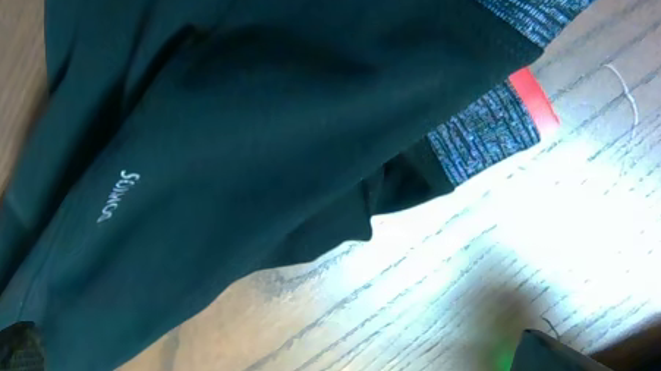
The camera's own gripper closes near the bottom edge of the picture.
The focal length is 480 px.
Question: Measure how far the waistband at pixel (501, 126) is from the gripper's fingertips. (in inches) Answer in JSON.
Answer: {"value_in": 5}

